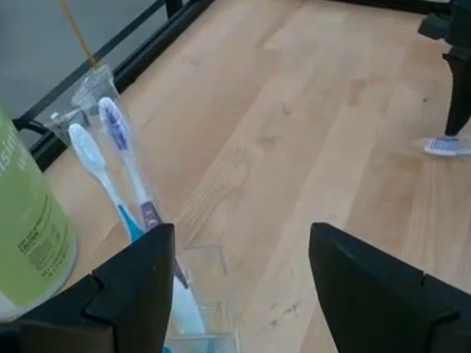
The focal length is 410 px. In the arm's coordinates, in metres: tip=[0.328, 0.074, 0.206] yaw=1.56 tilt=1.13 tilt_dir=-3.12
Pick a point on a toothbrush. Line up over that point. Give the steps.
Toothbrush: at (88, 150)
Spot straight below the gripper: below the image
Error right in the image ≈ -0.078 m
Error up in the image ≈ 0.101 m
Image right, in the arm's axes = (cos(yaw), sin(yaw)) = (cos(1.56), sin(1.56)) = (0.011, 1.000)
Image up, in the arm's axes = (-sin(yaw), cos(yaw)) = (-1.000, 0.011)
Move = error right * image right + error up * image up = -0.078 * (0.011, 1.000) + 0.101 * (-1.000, 0.011) = (-0.102, -0.077) m
Target = tip + move = (0.328, 0.074) + (-0.102, -0.077) = (0.226, -0.003) m
Length of the move = sqrt((-0.102)^2 + (-0.077)^2) = 0.128 m
Lined up before moving (within 0.02 m)? 0.128 >= 0.02, so no
